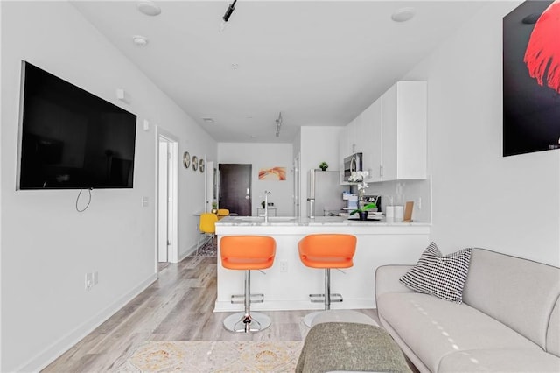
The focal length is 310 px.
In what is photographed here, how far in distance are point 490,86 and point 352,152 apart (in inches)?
112

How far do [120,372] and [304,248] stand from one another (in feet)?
5.51

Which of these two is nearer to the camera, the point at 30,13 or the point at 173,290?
the point at 30,13

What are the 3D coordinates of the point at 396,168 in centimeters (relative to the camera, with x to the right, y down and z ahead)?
(124, -19, 325)

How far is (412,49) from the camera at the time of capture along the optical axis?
3.12 m

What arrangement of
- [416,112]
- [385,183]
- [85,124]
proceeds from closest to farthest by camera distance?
[85,124], [416,112], [385,183]

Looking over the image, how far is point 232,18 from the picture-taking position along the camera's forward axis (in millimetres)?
2561

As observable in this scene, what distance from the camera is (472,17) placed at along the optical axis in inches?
99.6

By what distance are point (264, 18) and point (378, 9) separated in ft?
3.00

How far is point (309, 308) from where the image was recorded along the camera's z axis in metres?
3.30

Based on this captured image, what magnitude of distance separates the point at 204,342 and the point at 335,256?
135cm

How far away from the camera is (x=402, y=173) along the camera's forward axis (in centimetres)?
326

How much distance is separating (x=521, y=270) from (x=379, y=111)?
7.83ft

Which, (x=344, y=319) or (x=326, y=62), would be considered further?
(x=326, y=62)

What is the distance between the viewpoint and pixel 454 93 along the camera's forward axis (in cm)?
279

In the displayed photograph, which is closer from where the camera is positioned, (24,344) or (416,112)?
(24,344)

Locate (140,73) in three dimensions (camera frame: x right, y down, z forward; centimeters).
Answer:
(-169, -137, 372)

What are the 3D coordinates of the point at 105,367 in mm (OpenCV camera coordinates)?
(-1237, 1281, 2180)

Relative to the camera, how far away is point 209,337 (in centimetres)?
263

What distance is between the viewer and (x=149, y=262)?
161 inches

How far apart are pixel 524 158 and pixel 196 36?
2787mm

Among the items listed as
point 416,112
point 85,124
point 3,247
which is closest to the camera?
point 3,247

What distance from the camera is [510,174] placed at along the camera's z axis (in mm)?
2125
